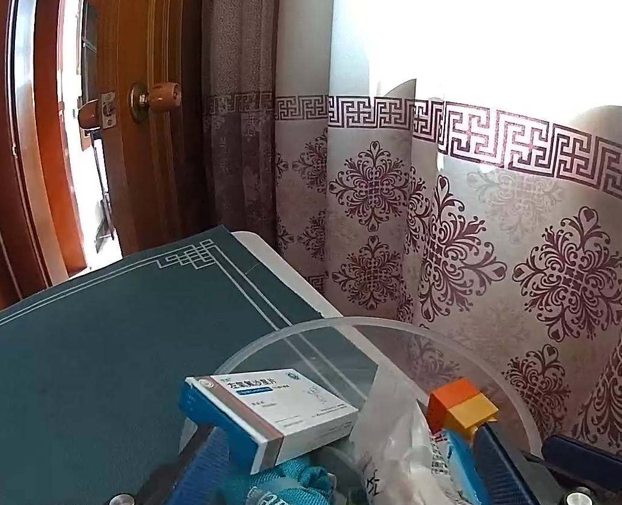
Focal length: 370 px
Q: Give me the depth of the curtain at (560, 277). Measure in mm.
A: Somewhere near 305 mm.
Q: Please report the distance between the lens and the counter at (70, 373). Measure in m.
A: Estimated at 0.283 m.
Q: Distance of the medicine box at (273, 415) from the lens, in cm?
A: I'd say 17.4 cm.
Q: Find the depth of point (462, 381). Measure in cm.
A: 22.6 cm or so.
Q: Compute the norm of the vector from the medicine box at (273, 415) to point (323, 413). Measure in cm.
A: It's about 3.3 cm.
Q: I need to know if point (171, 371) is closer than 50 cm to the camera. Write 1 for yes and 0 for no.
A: 1
